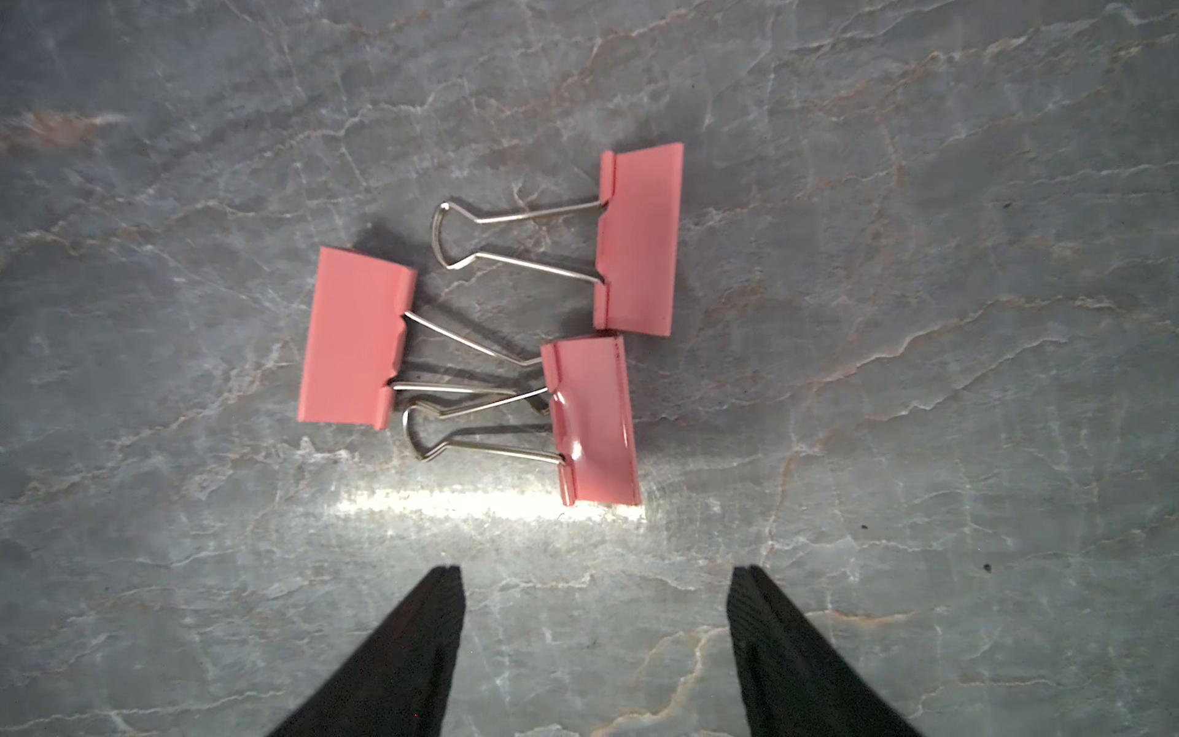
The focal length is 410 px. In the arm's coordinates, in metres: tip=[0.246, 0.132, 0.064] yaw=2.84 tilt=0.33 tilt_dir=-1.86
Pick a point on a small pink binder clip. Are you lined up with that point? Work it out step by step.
Small pink binder clip: pixel (640, 175)
Going straight down, the gripper lands at: (595, 510)
Offset right in the picture ≈ 0.012 m
Offset up in the picture ≈ 0.097 m
Picture right, in the arm's axes = (cos(yaw), sin(yaw)) = (cos(2.84), sin(2.84)) = (-0.955, 0.297)
Picture up, in the arm's axes = (-sin(yaw), cos(yaw)) = (-0.297, -0.955)
Move = offset right × picture right + offset up × picture up = 0.012 × (-0.955, 0.297) + 0.097 × (-0.297, -0.955) = (-0.040, -0.089) m
Goal = tip + move = (0.246, 0.132) + (-0.040, -0.089) = (0.206, 0.043) m
Distance to move = √((-0.040)² + (-0.089)²) = 0.098 m
Lined up (within 0.02 m)? 0.098 ≥ 0.02, so no
